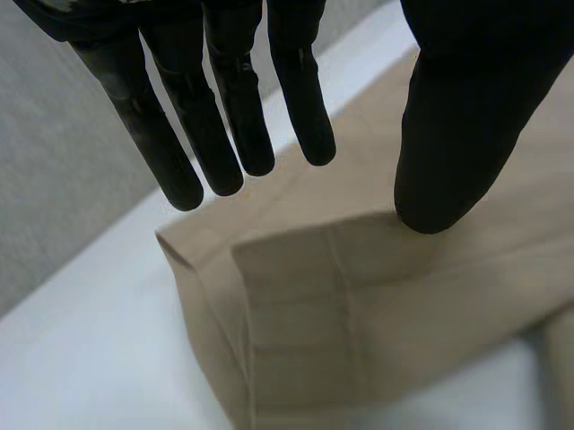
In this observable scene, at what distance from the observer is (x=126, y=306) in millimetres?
348

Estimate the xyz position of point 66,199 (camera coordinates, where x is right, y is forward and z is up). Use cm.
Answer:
(-29.8, 47.1, 2.5)

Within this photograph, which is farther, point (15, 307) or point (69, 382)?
point (15, 307)

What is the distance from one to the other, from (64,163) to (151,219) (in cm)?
13.7

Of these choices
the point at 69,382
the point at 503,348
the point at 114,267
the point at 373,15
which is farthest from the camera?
the point at 373,15

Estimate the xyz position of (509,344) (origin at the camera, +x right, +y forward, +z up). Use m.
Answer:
(0.122, 0.192, -0.070)

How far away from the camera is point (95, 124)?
484 millimetres

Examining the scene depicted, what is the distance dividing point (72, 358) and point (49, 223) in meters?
0.22

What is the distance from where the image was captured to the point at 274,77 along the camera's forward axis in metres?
0.66

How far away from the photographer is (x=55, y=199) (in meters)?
0.46

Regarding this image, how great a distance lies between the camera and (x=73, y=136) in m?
0.47

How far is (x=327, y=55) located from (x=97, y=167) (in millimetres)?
467

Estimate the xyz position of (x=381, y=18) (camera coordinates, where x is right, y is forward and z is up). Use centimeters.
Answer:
(19.7, 73.2, 41.9)

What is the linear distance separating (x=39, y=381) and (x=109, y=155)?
301mm

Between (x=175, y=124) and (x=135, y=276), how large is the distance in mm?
271

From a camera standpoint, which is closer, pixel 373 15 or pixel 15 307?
pixel 15 307

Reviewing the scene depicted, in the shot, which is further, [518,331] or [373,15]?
[373,15]

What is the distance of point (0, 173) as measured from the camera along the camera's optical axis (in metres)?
0.42

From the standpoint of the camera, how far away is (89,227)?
49.1 cm

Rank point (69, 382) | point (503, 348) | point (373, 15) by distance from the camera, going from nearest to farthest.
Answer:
point (503, 348) < point (69, 382) < point (373, 15)

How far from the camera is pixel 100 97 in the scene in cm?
48.4

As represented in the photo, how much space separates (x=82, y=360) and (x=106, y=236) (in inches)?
8.41

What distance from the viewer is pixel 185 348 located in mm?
276
